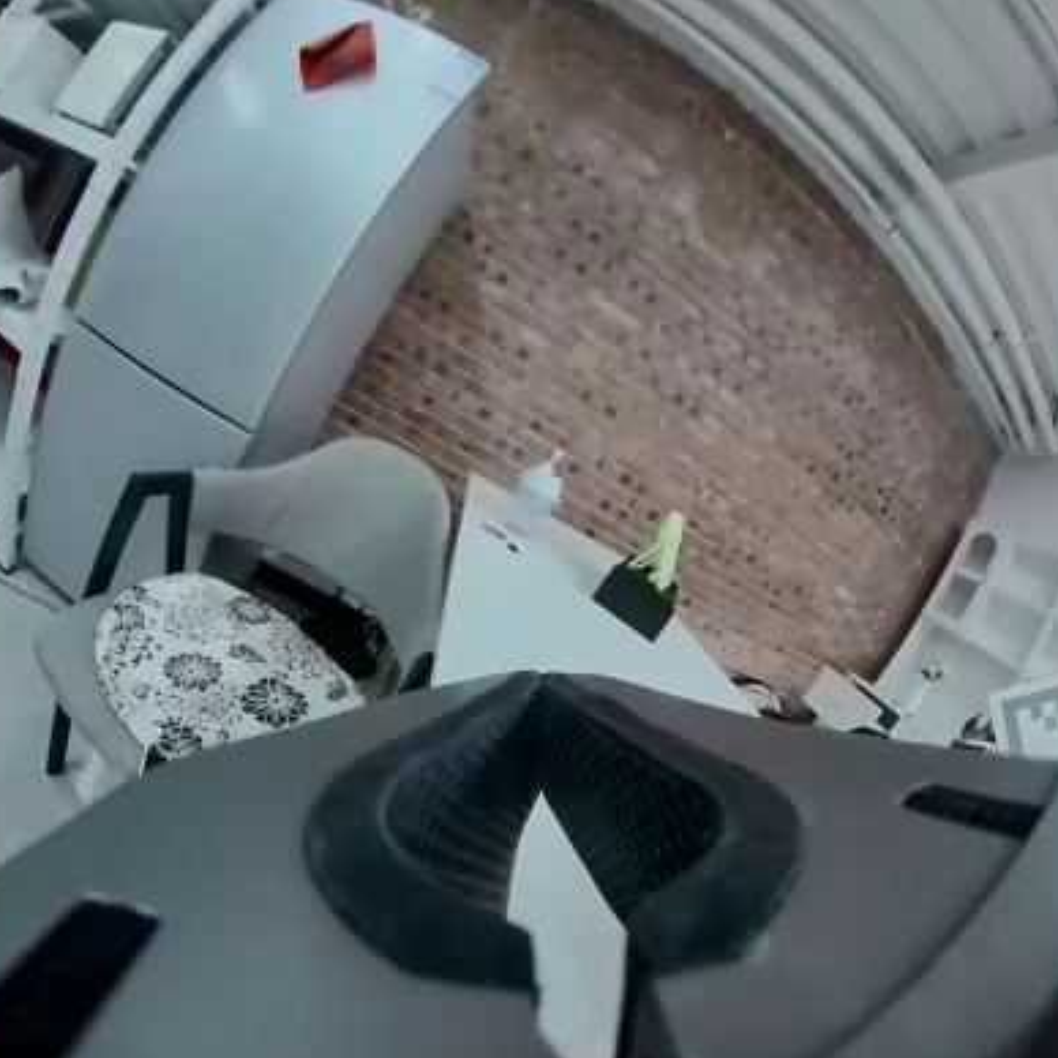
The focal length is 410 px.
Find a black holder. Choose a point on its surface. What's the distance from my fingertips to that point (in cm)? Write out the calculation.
Where the fingertips would meet: pixel (564, 663), depth ~ 11.0 cm
Black holder: pixel (628, 595), depth ~ 73.9 cm
Ahead = object depth - fingertip depth = 73.9 - 11.0 = 62.9 cm
Right of the fingertips ~ 16.4 cm
Down from the fingertips ~ 17.3 cm
Total distance = sqrt(ahead**2 + right**2 + down**2) = sqrt(62.9**2 + 16.4**2 + 17.3**2) = 67.3 cm
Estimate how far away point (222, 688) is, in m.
0.437
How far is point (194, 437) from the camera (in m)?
0.659
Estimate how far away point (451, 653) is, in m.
0.365
